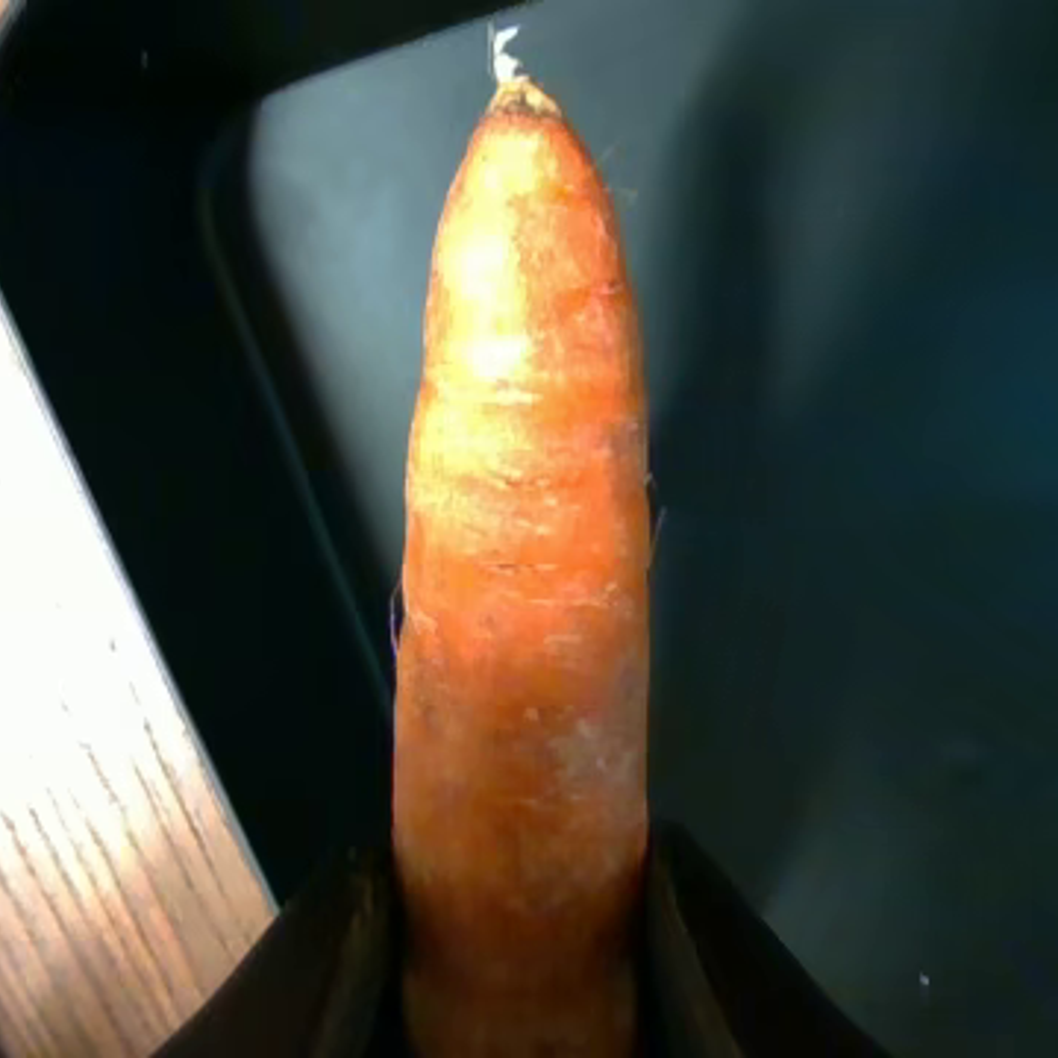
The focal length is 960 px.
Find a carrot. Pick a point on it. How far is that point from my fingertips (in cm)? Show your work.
Where the fingertips would meet: at (494, 869), depth: about 9.5 cm
Carrot: at (518, 733), depth: about 7.6 cm
Ahead = object depth - fingertip depth = 7.6 - 9.5 = -1.9 cm
Right of the fingertips: about 0.2 cm
Down from the fingertips: about -1.8 cm
Distance = sqrt(ahead^2 + right^2 + down^2) = sqrt((-1.9)^2 + 0.2^2 + (-1.8)^2) = 2.6 cm
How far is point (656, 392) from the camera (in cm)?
13.6
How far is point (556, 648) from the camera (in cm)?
7.6
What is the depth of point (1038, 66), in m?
0.121
